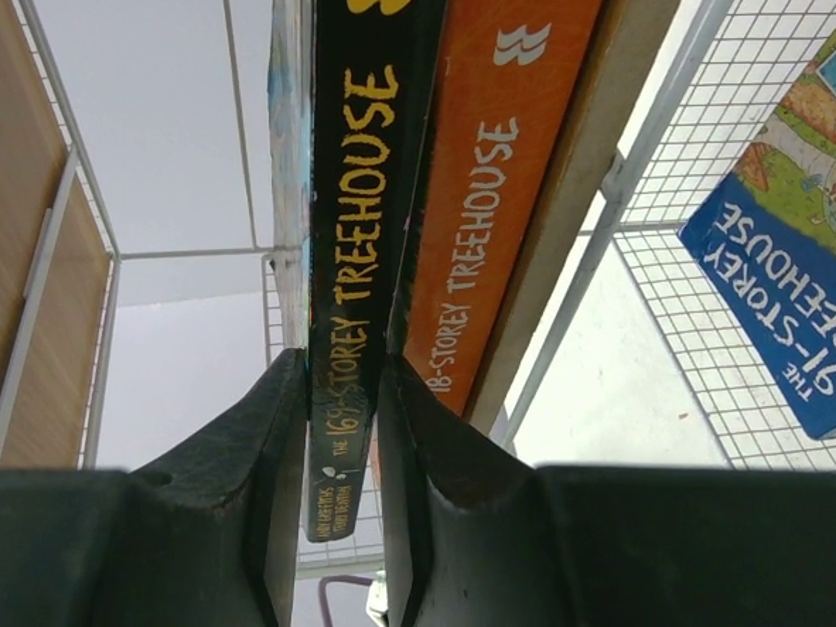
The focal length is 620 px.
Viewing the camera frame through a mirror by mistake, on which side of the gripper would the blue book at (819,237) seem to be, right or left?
Left.
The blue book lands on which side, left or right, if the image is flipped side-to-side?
Left.
